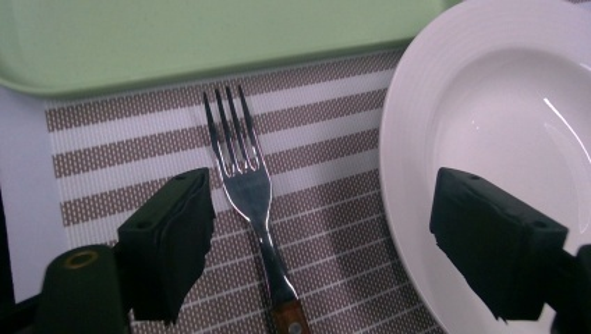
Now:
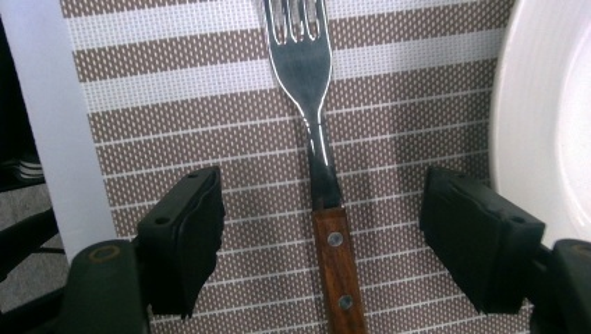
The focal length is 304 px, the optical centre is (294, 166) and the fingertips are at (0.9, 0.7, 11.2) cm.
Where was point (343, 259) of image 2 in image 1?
out of view
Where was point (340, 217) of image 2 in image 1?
[296, 308]
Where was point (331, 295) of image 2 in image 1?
out of view
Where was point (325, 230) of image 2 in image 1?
[285, 323]
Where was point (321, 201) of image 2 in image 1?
[278, 294]
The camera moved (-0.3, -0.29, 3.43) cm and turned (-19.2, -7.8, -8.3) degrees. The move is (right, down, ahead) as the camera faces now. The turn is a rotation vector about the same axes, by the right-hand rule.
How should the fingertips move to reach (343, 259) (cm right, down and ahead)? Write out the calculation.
In image 1: out of view, so can't triangulate
Depth by eye: about 11.9 cm
Right of the camera = (x - centre x) * depth / focal length = (343 - 294) * 11.9 / 304 = 1.9 cm
Down from the camera = (y - centre y) * depth / focal length = (259 - 166) * 11.9 / 304 = 3.6 cm
Offset = (right, down, depth) - fingertips = (1.9, 3.6, 11.9) - (0.9, 0.7, 11.2) = (1.0, 2.9, 0.7) cm
Between the fingers? no
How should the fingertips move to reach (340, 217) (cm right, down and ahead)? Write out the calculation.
In image 1: (296, 308)
Lens distortion: small
Corrected for the turn = (296, 308) rotated by (19.2, 7.8, 8.3) degrees = (324, 200)
Disparity in y = 200 - 217 = -17 px
Pixels from centre = 200 - 166 = 34 px
Depth = (focal length * move down - pixels from centre * move ahead) / disparity = (304 * (-0.29) - 34 * 3.43) / (-17) = (-88.16 - 116.62) / (-17) = -204.78 / (-17) = 12.0 cm
Right of the camera = (x - centre x) * depth / focal length = (340 - 294) * 12.0 / 304 = 1.8 cm
Down from the camera = (y - centre y) * depth / focal length = (217 - 166) * 12.0 / 304 = 2.0 cm
Offset = (right, down, depth) - fingertips = (1.8, 2.0, 12.0) - (0.9, 0.7, 11.2) = (0.9, 1.3, 0.8) cm
Between the fingers? maybe
